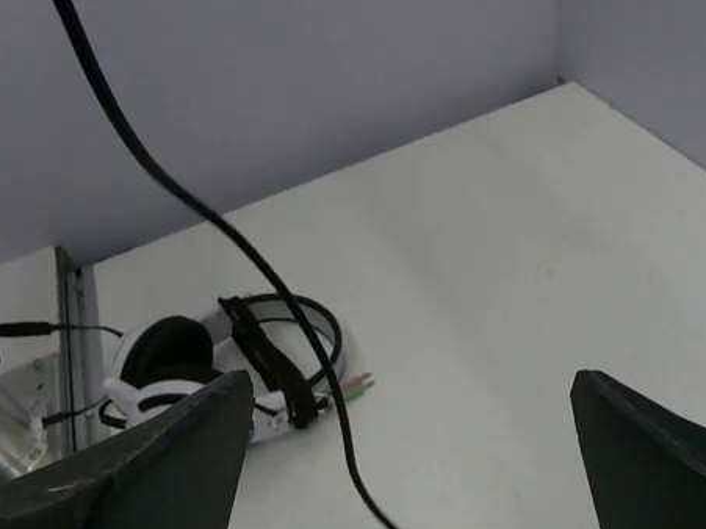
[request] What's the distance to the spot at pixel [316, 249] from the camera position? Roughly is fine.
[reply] 0.72 meters
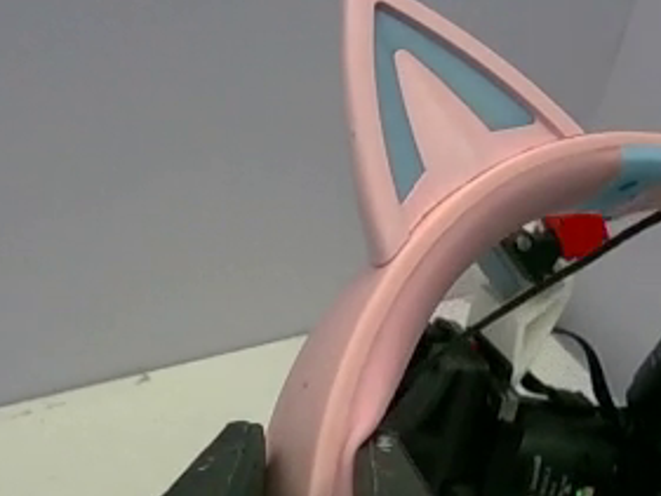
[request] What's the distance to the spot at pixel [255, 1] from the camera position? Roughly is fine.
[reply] 0.71 meters
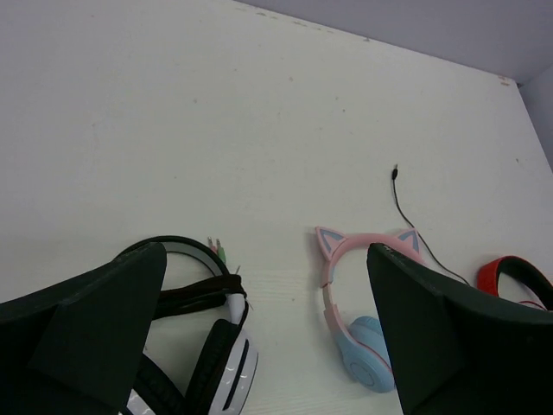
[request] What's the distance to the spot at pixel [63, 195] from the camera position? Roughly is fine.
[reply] 0.38 meters
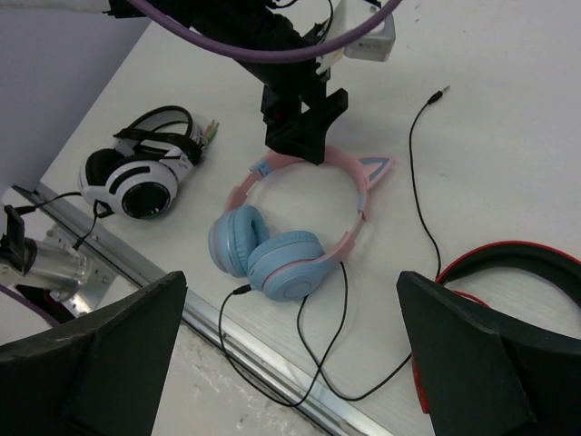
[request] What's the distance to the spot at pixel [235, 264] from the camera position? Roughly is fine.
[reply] 0.39 meters
